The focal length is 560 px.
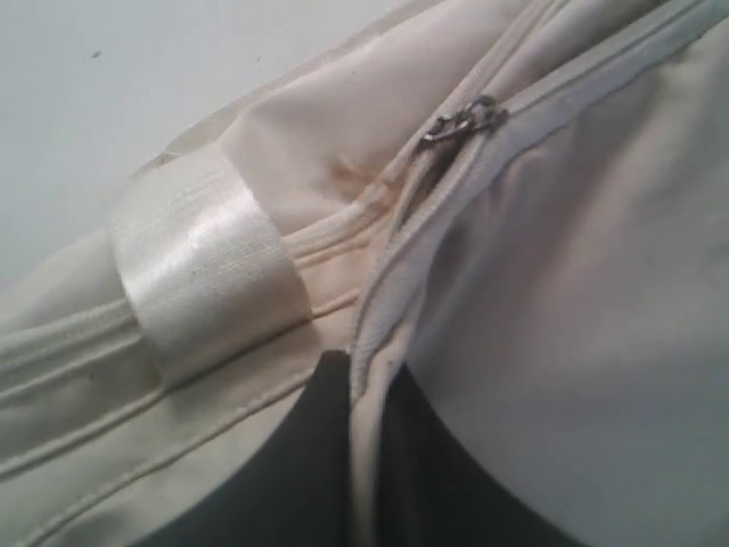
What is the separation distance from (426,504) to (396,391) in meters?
0.03

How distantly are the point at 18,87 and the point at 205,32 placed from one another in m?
0.08

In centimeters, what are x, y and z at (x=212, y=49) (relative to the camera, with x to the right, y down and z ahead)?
(-6.8, -8.9, 25.3)

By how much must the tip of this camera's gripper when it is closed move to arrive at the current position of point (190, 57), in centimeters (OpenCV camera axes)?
(-7.6, -11.7, 13.1)

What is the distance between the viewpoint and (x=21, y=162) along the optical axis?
0.24 meters

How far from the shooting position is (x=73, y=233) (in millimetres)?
232

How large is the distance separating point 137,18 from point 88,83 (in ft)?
0.12

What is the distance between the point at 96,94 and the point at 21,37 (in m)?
0.04

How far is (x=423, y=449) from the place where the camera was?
0.267 ft

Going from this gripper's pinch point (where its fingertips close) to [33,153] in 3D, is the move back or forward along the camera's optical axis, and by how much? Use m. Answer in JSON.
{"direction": "forward", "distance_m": 0.118}

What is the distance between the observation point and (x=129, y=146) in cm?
24.1

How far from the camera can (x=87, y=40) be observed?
249mm

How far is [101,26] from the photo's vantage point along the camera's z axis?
25.0 centimetres

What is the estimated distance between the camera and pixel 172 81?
0.814 feet

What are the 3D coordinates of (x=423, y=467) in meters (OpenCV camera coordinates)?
(0.008, 0.030, 0.077)

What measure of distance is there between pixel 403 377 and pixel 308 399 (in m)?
0.02

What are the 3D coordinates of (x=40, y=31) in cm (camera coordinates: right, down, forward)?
(-14.2, -9.6, 24.8)

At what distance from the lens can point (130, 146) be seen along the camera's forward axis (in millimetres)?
241

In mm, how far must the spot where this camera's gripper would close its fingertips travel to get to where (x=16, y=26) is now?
237

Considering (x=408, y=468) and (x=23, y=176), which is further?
(x=23, y=176)

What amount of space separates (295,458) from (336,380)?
26 mm

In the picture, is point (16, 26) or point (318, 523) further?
point (16, 26)

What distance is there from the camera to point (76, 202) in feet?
0.77
